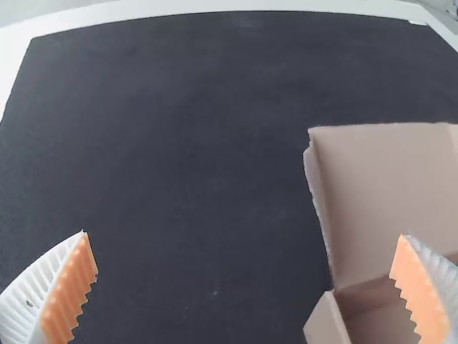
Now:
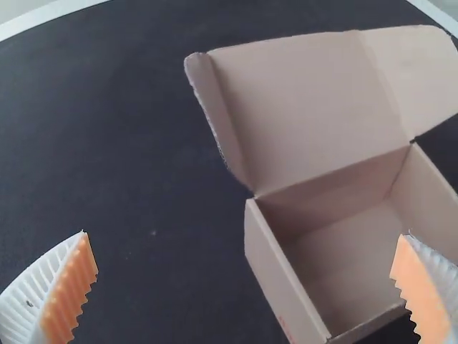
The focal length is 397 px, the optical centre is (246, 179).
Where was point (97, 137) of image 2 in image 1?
[158, 175]
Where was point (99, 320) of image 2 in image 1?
out of view
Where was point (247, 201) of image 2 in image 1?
[326, 293]
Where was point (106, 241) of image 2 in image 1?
[161, 294]
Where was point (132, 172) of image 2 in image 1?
[194, 222]
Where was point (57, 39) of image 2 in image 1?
[117, 47]
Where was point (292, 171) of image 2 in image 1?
[372, 267]
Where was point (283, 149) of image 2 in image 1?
[367, 244]
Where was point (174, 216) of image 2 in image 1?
[235, 279]
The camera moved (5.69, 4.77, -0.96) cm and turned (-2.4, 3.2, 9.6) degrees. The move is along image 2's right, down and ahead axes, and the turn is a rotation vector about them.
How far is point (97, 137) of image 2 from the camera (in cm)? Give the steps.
In image 1: (158, 175)
Lens distortion: too large to triangulate
Estimated depth ≈ 46.8 cm
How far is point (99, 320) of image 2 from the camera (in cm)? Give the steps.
In image 1: out of view, so can't triangulate
Estimated depth ≈ 31.8 cm
